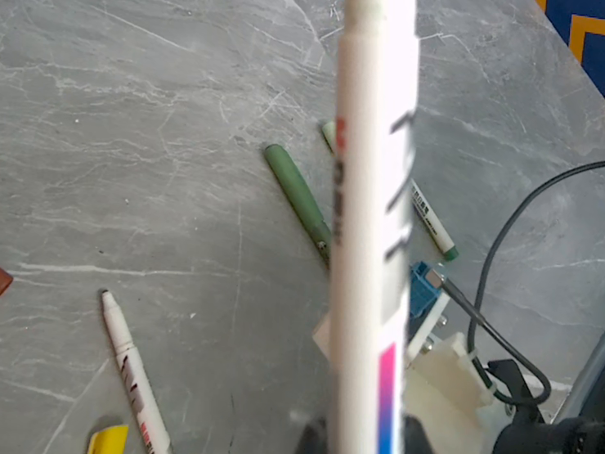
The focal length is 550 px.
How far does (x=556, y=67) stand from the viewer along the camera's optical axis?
60.2 centimetres

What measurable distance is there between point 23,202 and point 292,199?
0.15m

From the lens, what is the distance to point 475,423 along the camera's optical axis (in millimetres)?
245

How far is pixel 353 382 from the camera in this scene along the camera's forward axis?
0.08 metres

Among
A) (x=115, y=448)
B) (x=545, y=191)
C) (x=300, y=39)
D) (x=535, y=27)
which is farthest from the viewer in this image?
(x=535, y=27)

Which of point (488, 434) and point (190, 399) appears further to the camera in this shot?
point (190, 399)

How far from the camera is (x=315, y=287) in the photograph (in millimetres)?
358

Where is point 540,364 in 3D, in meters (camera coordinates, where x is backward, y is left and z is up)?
(-0.424, -0.184, -0.096)

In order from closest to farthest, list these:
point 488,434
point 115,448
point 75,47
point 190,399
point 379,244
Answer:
point 379,244
point 488,434
point 115,448
point 190,399
point 75,47

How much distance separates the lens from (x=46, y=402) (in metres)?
0.28

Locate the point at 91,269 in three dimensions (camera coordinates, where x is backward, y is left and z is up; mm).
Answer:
(-303, 106, -17)

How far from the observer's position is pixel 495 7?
58.7 cm

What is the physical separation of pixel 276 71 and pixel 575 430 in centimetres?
28.9

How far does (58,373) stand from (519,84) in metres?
0.48

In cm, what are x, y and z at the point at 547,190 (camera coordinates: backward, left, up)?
(-50.7, -23.7, 3.4)

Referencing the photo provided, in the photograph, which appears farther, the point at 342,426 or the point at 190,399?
the point at 190,399

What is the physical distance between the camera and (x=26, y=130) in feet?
1.02

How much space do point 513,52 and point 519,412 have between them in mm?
422

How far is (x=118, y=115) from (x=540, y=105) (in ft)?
1.41

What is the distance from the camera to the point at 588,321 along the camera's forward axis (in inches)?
18.34

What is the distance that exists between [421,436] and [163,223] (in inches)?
10.19

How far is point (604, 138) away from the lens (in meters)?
0.59

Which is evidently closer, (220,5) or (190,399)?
(190,399)
